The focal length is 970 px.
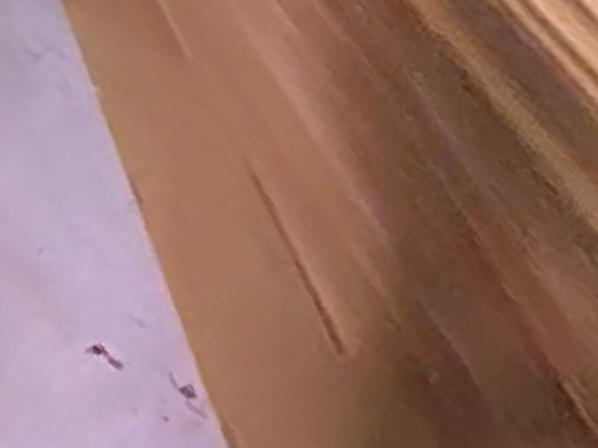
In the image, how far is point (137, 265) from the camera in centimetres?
91.3

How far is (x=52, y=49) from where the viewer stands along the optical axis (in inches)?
40.86

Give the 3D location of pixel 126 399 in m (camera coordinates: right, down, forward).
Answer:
(-0.149, 0.149, 0.853)

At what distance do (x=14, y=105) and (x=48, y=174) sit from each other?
0.097 m

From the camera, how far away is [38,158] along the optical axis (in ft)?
3.212

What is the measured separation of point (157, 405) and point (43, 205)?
24.1 cm

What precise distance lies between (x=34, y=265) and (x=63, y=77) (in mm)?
217

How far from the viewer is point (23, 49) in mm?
1038

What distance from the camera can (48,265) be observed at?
92.4 cm

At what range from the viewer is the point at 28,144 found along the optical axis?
989 millimetres

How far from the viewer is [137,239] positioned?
3.035ft

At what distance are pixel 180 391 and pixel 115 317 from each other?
9.8 centimetres

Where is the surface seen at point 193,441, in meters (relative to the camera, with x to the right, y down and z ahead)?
(-0.088, 0.177, 0.822)

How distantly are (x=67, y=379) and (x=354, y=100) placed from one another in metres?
0.392

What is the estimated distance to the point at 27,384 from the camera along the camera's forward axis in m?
0.870

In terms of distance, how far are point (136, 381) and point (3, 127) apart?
321 mm

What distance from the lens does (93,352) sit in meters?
0.880

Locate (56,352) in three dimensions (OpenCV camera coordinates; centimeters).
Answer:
(-21.8, 11.4, 88.1)
